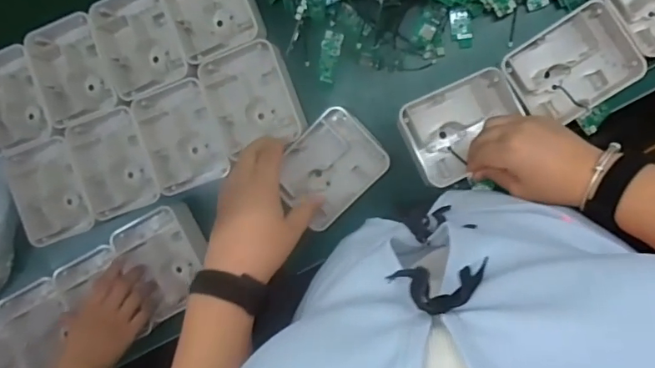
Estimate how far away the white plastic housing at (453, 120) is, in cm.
54.6
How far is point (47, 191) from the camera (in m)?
0.619
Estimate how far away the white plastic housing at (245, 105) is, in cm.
60.0
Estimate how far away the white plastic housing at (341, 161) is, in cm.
58.7
